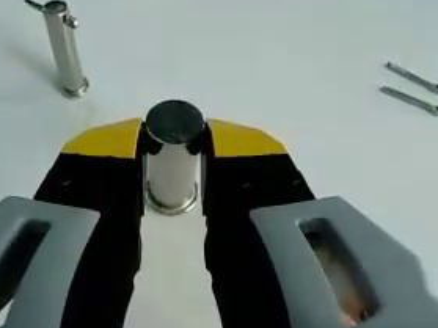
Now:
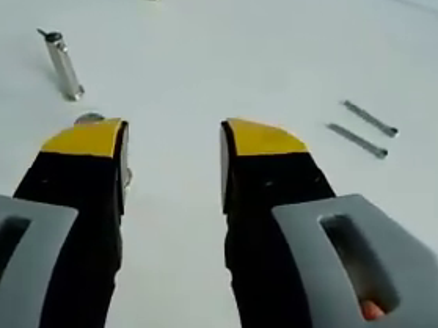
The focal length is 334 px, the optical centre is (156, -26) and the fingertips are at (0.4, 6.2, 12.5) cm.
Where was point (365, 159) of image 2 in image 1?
[420, 119]
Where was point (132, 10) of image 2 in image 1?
out of view
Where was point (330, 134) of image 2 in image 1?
[382, 97]
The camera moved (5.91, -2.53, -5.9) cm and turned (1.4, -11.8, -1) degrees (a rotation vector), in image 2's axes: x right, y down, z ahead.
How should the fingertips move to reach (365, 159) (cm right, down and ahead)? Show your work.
In image 1: (420, 119)
Lens distortion: too large to triangulate
Depth ~ 17.0 cm
Right of the camera ~ 14.4 cm
Down from the camera ~ 12.8 cm
From the fingertips = (right, down, depth) - fingertips = (14.4, 12.8, 17.0) - (0.4, 6.2, 12.5) = (14.0, 6.6, 4.5) cm
Between the fingers? no
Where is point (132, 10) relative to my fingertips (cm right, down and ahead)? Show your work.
In image 1: out of view, so can't triangulate
Depth ~ 35.9 cm
Right of the camera = (x - centre x) * depth / focal length = (132 - 156) * 35.9 / 334 = -2.6 cm
Down from the camera = (y - centre y) * depth / focal length = (10 - (-26)) * 35.9 / 334 = 3.9 cm
From the fingertips = (right, down, depth) - fingertips = (-2.6, 3.9, 35.9) - (0.4, 6.2, 12.5) = (-3.0, -2.3, 23.4) cm
Between the fingers? no
